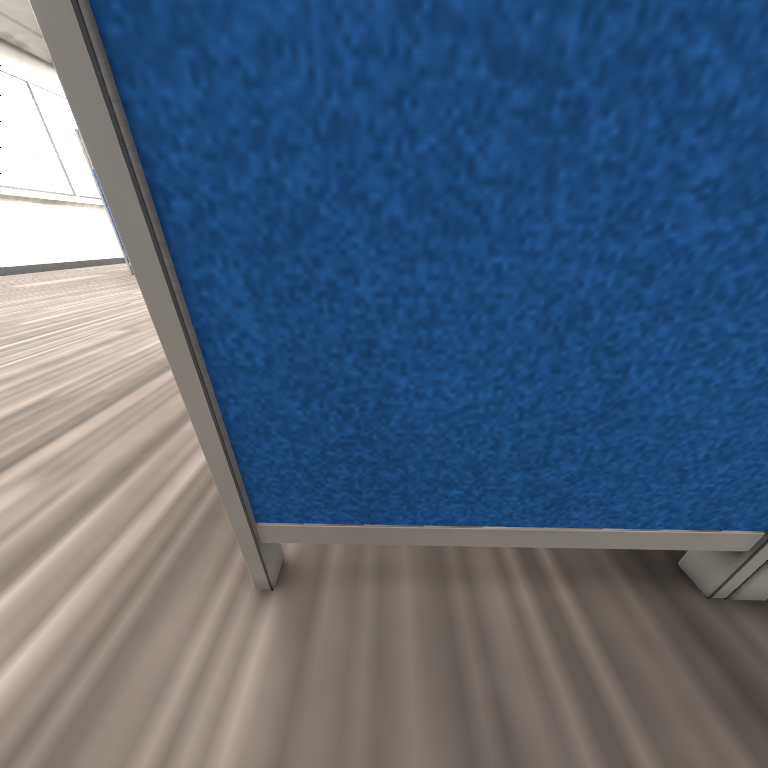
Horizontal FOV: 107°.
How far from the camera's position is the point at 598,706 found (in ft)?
1.069

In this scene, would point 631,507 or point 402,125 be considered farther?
point 631,507

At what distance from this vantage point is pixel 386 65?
0.167 meters

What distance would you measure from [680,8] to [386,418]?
31.9 cm

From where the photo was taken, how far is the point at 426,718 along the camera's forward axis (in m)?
0.317

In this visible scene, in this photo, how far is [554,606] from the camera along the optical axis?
16.29 inches

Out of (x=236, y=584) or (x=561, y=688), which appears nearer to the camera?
(x=561, y=688)

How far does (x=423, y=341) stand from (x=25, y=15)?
655.8cm

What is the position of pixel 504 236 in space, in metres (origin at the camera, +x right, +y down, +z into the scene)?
(0.089, -0.109, 0.208)

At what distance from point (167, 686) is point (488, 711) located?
382 mm

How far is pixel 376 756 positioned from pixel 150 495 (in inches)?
22.97

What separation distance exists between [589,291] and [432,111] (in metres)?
0.173

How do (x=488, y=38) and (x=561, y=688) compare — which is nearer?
(x=488, y=38)

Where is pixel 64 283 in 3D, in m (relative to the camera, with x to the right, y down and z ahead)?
(-3.513, -1.105, 3.086)

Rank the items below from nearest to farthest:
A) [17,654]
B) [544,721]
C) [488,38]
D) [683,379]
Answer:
[488,38] → [683,379] → [544,721] → [17,654]

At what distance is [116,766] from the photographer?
0.288 m

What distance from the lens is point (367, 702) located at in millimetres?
328

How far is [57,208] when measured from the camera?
4.191 m

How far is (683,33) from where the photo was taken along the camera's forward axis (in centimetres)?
15.9

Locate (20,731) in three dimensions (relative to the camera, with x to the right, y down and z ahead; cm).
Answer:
(-39.8, 38.1, 30.8)

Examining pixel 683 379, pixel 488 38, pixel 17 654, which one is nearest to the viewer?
pixel 488 38

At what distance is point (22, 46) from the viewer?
3.728 meters

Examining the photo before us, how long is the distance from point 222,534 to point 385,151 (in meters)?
0.613
